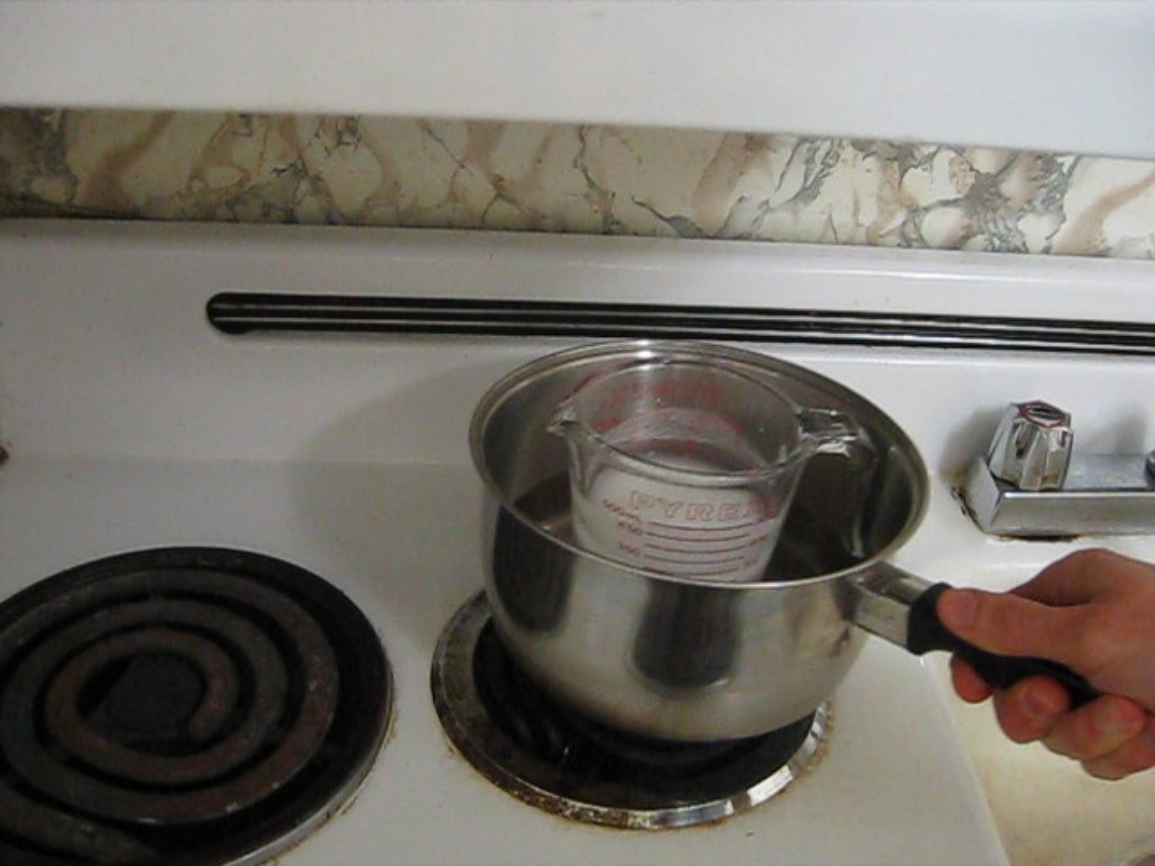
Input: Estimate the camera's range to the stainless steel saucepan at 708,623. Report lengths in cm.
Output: About 70.9 cm.
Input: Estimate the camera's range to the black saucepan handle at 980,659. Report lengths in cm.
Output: About 72.6 cm.
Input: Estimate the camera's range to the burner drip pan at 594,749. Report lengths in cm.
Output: About 78.9 cm.
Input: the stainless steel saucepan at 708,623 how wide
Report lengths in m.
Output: My estimate is 0.170 m.
